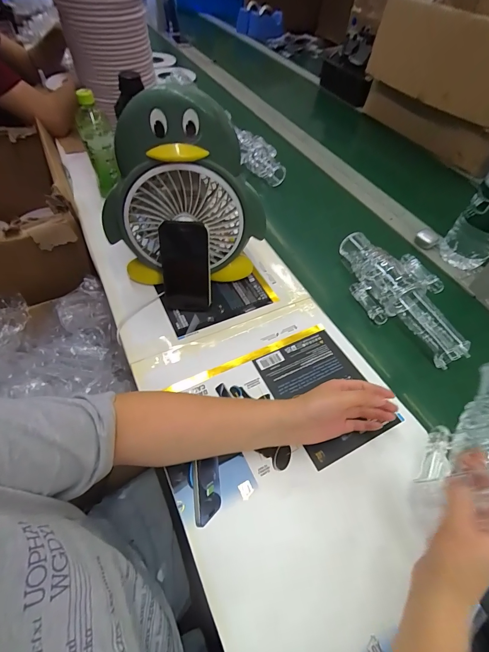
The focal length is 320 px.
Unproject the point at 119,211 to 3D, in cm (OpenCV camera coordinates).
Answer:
(-19.1, -17.7, 49.2)

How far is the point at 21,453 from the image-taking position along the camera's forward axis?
0.892 feet

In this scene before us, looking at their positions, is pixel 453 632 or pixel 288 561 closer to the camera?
pixel 453 632

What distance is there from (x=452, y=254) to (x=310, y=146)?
24.37 inches

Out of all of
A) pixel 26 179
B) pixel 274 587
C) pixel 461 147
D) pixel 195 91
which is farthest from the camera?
pixel 26 179

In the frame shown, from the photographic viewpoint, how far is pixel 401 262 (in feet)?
1.950

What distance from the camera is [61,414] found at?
32.4 cm

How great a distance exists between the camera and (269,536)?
370 mm

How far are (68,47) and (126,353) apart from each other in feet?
3.338

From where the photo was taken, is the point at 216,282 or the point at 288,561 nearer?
the point at 288,561

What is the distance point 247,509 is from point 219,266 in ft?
1.250

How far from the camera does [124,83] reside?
627 millimetres

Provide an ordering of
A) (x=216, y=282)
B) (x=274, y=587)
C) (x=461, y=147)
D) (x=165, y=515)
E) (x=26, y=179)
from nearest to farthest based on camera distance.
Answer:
(x=274, y=587) < (x=165, y=515) < (x=216, y=282) < (x=461, y=147) < (x=26, y=179)

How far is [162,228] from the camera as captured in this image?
0.475 meters

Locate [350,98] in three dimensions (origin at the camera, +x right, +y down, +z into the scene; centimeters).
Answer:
(39.7, -85.4, 120.0)

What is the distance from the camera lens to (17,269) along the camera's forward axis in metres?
0.666

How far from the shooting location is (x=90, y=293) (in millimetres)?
690

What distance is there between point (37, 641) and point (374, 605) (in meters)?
0.310

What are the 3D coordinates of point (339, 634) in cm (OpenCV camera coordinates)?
(9.5, 31.1, 32.2)

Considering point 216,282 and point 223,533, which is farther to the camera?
point 216,282

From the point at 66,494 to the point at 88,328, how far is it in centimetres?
42.0

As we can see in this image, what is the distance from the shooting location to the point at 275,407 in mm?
389
